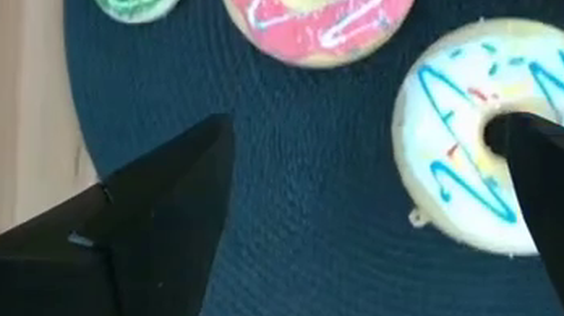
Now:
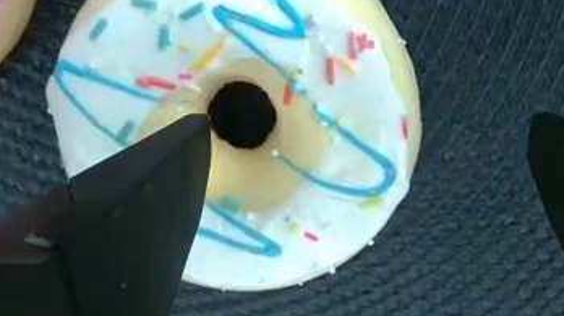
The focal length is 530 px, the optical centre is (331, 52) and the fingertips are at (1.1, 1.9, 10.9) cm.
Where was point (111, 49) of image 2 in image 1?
[459, 66]
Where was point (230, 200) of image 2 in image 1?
[493, 178]
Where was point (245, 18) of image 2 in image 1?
[546, 74]
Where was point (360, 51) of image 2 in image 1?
out of view
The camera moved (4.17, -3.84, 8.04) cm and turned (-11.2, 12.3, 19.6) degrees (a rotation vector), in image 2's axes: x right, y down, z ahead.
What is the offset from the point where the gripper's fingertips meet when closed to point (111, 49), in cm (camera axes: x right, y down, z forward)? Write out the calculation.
Same point in image 1: (459, 66)
Lens distortion: small
Corrected for the turn = (459, 66) rotated by (11.2, -12.3, -19.6) degrees = (326, -60)
Parallax in x = 326 − 111 = 215 px
Pixels from centre = 326 − 331 = -5 px
Depth = (focal length × move right − pixels from centre × move ahead) / parallax = (530 × 4.17 − (-5) × 8.04) / 215 = (2210.1 − (-40.2)) / 215 = 2250.3 / 215 = 10.5 cm
Right of the camera = (x − centre x) × depth / focal length = (111 − 331) × 10.5 / 530 = -4.4 cm
Down from the camera = (y − centre y) × depth / focal length = (49 − 52) × 10.5 / 530 = -0.1 cm
Offset = (right, down, depth) − fingertips = (-4.4, -0.1, 10.5) − (1.1, 1.9, 10.9) = (-5.5, -2.0, -0.4) cm
Between the fingers? no
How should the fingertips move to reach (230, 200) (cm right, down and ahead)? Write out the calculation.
Same point in image 1: (493, 178)
Lens distortion: small
Corrected for the turn = (493, 178) rotated by (11.2, -12.3, -19.6) degrees = (388, 32)
Parallax in y = 32 − 200 = -168 px
Pixels from centre = 32 − 52 = -20 px
Depth = (focal length × move down − pixels from centre × move ahead) / parallax = (530 × (-3.84) − (-20) × 8.04) / (-168) = (-2035.2 − (-160.8)) / (-168) = -1874.4 / (-168) = 11.2 cm
Right of the camera = (x − centre x) × depth / focal length = (230 − 331) × 11.2 / 530 = -2.1 cm
Down from the camera = (y − centre y) × depth / focal length = (200 − 52) × 11.2 / 530 = 3.1 cm
Offset = (right, down, depth) − fingertips = (-2.1, 3.1, 11.2) − (1.1, 1.9, 10.9) = (-3.2, 1.2, 0.3) cm
Between the fingers? maybe
